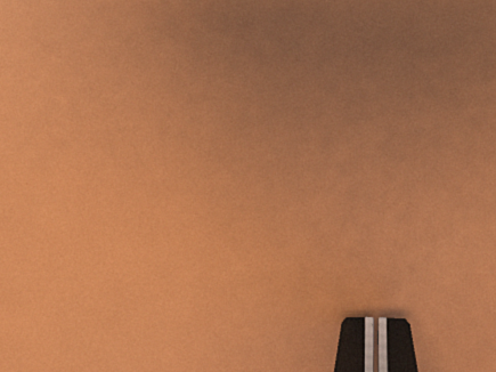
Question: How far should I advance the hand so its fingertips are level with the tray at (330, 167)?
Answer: 0.9 centimetres

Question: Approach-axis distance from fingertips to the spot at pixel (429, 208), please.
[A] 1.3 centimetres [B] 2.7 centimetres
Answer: [A]

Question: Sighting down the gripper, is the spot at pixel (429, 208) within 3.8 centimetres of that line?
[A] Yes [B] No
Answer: [A]

